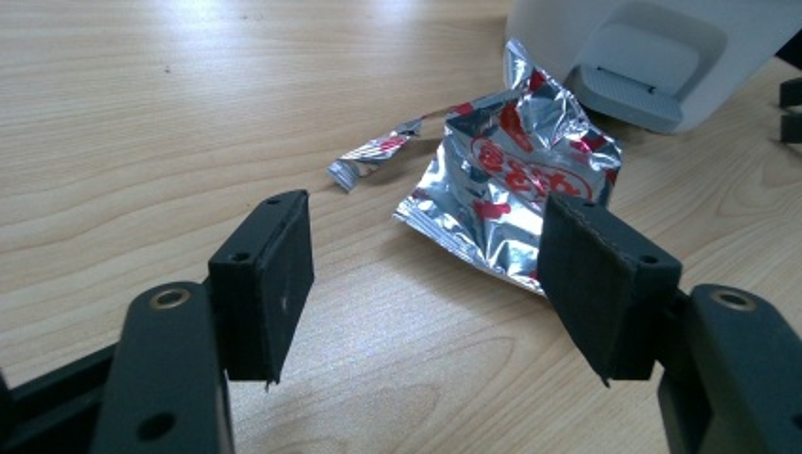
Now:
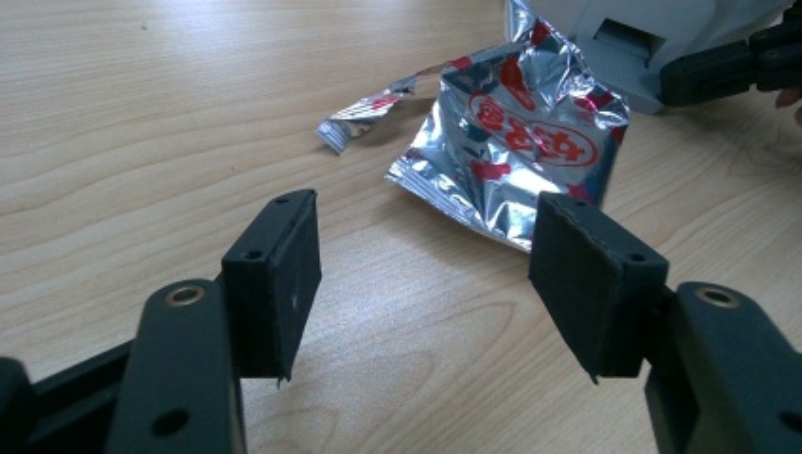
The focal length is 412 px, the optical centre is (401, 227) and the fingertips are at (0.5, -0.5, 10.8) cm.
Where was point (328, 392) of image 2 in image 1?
[336, 423]
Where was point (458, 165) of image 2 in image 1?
[461, 205]
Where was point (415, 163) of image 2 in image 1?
[420, 203]
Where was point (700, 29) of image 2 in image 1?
[686, 78]
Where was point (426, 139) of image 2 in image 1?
[431, 180]
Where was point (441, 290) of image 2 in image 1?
[444, 324]
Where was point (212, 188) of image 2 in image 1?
[229, 223]
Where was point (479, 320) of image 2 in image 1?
[481, 354]
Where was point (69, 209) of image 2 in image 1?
[94, 241]
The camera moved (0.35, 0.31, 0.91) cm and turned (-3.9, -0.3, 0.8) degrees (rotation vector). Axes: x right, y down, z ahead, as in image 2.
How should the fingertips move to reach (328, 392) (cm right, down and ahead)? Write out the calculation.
Match in image 1: (336, 423)
Lens distortion: small
With the camera's turn undone = (336, 423) rotated by (3.9, 0.3, -0.8) degrees = (343, 390)
Parallax in x = 343 - 328 = 15 px
Pixels from centre = 343 - 401 = -58 px
Depth = (focal length * move right - pixels from centre * move ahead) / parallax = (412 * 0.35 - (-58) * 0.91) / 15 = (144.2 - (-52.78)) / 15 = 196.98 / 15 = 13.1 cm
Right of the camera = (x - centre x) * depth / focal length = (328 - 401) * 13.1 / 412 = -2.3 cm
Down from the camera = (y - centre y) * depth / focal length = (392 - 227) * 13.1 / 412 = 5.2 cm
Offset = (right, down, depth) - fingertips = (-2.3, 5.2, 13.1) - (0.5, -0.5, 10.8) = (-2.8, 5.7, 2.3) cm
Is that point where the fingertips would close? no
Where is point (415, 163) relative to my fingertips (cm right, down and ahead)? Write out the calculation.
Match in image 1: (420, 203)
Lens distortion: small
With the camera's turn undone = (420, 203) rotated by (3.9, 0.3, -0.8) degrees = (422, 174)
Parallax in y = 174 - 163 = 11 px
Pixels from centre = 174 - 227 = -53 px
Depth = (focal length * move down - pixels from centre * move ahead) / parallax = (412 * 0.31 - (-53) * 0.91) / 11 = (127.72 - (-48.23)) / 11 = 175.95 / 11 = 16.0 cm
Right of the camera = (x - centre x) * depth / focal length = (415 - 401) * 16.0 / 412 = 0.5 cm
Down from the camera = (y - centre y) * depth / focal length = (163 - 227) * 16.0 / 412 = -2.5 cm
Offset = (right, down, depth) - fingertips = (0.5, -2.5, 16.0) - (0.5, -0.5, 10.8) = (0.0, -2.0, 5.2) cm
Is that point where the fingertips would close? no
